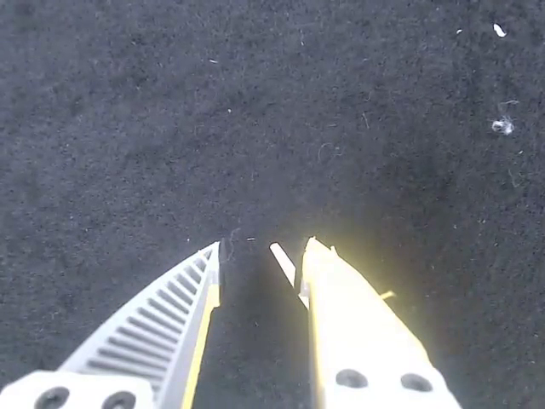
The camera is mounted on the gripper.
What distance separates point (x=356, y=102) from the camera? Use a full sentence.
Point (x=356, y=102) sits 15.1 centimetres from the camera.

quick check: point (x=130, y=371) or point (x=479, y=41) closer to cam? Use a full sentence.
Of the two, point (x=130, y=371) and point (x=479, y=41), the one nearest the camera is point (x=130, y=371).

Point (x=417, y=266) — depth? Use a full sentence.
From where the picture was taken, point (x=417, y=266) is about 17.2 centimetres away.

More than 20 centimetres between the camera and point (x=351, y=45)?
no

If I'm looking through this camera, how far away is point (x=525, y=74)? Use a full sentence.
The depth of point (x=525, y=74) is 15.5 centimetres.

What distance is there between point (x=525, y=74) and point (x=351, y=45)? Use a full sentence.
Taking depth into account, point (x=525, y=74) and point (x=351, y=45) are 7.4 centimetres apart.

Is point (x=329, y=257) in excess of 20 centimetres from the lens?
no

